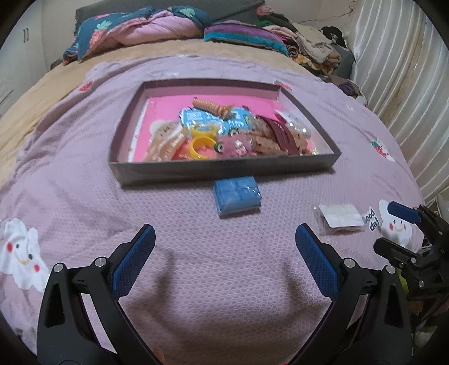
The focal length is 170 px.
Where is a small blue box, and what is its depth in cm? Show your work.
Pixel: (239, 194)
Endpoints: (215, 199), (258, 189)
Apparent span = sqrt((258 - 215)^2 + (199 - 189)^2) = 44 px
Physical span: about 4.4 cm
Distance from the camera = focal length * physical span / apparent span = 170 * 4.4 / 44 = 17.0 cm
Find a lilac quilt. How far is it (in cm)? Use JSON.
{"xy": [222, 292], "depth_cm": 12.5}
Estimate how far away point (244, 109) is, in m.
0.303
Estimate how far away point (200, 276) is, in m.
0.131
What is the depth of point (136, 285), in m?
0.116
